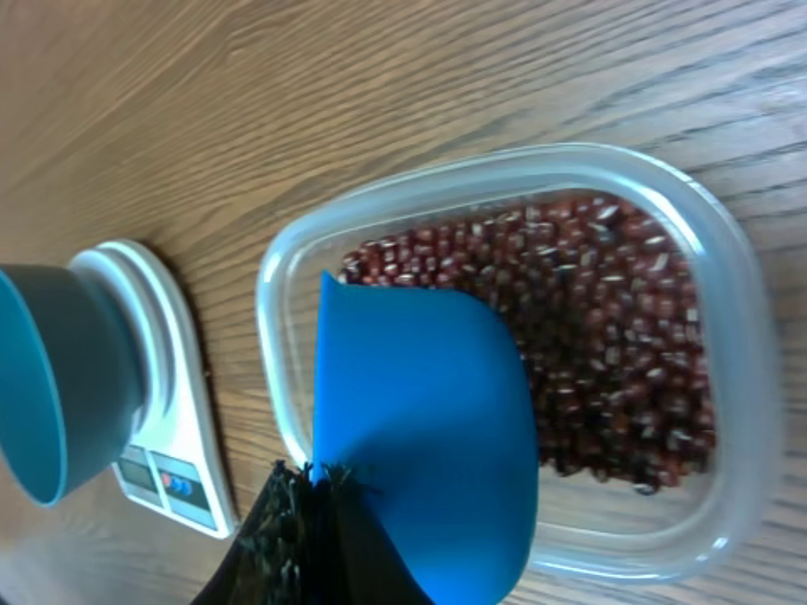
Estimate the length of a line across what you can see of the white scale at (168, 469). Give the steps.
Physical size ≈ 22.0 cm
Edge pixels: (120, 241), (181, 523)
Apparent size = √((181 − 120)² + (523 − 241)²) = 289 px
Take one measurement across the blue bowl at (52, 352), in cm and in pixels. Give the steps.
Physical size ≈ 13.8 cm
Edge pixels: (31, 265), (85, 481)
Apparent size = √((85 − 31)² + (481 − 265)²) = 223 px
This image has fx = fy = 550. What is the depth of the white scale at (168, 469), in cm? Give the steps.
Depth = focal length × physical size ÷ apparent size = 550 × 22.0 ÷ 289 = 41.9 cm
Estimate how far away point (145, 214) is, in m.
0.40
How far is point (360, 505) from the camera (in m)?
0.08
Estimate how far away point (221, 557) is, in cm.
41.9
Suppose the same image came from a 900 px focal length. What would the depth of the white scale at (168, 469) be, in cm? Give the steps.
Depth = focal length × physical size ÷ apparent size = 900 × 22.0 ÷ 289 = 68.5 cm
